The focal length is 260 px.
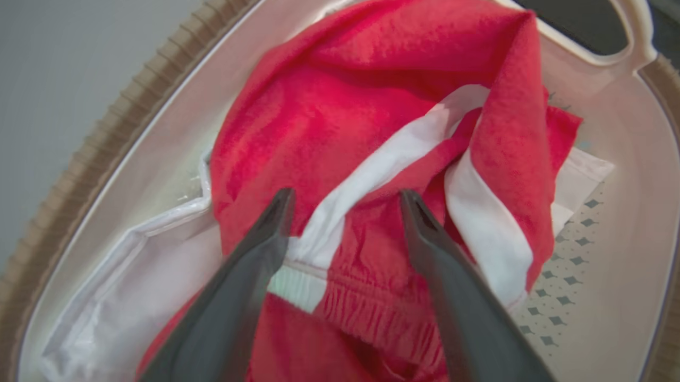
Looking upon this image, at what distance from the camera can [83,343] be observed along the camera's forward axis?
97 mm

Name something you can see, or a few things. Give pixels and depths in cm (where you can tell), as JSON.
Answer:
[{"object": "clothing", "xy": [372, 106]}, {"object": "white liner", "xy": [133, 276], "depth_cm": 11.8}]

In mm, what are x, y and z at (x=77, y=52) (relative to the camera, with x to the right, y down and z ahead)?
(-252, -123, 229)

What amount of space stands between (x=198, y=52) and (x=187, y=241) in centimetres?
9.9

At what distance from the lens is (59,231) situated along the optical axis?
0.298 ft

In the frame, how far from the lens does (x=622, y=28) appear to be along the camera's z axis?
119 millimetres

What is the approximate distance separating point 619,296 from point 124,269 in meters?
0.24

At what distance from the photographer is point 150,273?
12.5 centimetres

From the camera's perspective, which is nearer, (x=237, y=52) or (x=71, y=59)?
(x=237, y=52)

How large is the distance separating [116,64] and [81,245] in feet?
0.71

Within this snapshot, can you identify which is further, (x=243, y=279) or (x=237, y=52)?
(x=237, y=52)

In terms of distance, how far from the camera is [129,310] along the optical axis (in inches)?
4.49

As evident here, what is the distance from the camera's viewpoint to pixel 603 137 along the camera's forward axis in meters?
0.15

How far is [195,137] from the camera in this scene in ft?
0.42

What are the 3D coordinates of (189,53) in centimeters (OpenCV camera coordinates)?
(-6.5, -5.5, 10.8)

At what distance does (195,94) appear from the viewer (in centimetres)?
12.0

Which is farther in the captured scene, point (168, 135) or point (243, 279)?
point (168, 135)

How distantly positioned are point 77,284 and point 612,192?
0.27 metres
